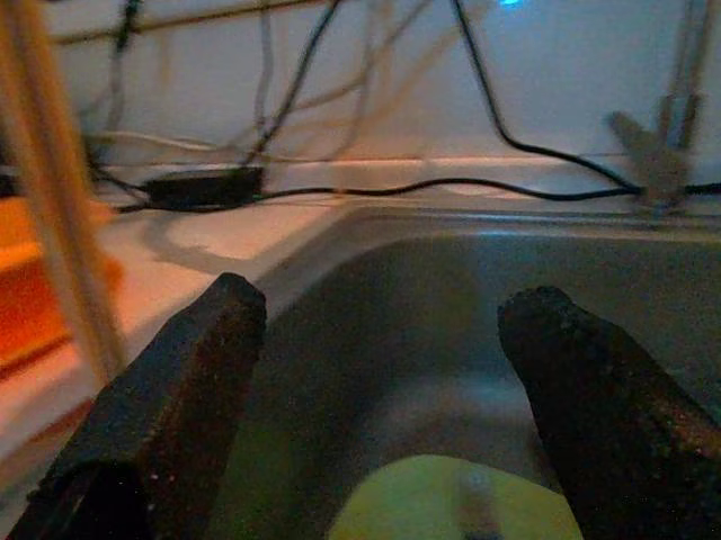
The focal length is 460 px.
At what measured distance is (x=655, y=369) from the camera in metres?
0.068

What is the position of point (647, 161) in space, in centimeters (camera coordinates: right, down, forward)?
(21.1, -7.5, 32.7)

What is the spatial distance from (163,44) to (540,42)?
1.360ft

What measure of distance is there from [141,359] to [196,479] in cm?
2.0

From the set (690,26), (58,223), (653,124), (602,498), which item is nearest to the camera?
(602,498)

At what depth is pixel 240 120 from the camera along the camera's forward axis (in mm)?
517

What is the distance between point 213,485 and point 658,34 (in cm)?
44.8

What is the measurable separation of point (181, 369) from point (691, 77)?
403 millimetres

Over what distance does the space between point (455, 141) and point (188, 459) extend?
43.4 cm

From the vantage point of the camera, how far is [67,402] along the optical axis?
0.197 metres

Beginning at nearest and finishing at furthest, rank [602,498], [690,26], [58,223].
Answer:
[602,498] < [58,223] < [690,26]

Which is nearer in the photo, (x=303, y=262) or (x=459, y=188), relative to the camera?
(x=303, y=262)

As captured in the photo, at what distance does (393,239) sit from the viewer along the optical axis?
0.376m

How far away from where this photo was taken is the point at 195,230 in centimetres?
43.7

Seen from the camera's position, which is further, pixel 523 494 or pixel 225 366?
pixel 523 494

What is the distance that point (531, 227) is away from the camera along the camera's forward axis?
1.211 feet

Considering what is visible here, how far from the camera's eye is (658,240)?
33.2cm

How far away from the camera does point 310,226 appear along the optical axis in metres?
0.414

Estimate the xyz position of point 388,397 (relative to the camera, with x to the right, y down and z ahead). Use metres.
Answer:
(0.025, 0.113, 0.383)

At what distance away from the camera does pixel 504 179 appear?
43.6 centimetres

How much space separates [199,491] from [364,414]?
1.020ft

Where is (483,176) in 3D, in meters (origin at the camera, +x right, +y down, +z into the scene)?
(0.123, -0.087, 0.444)
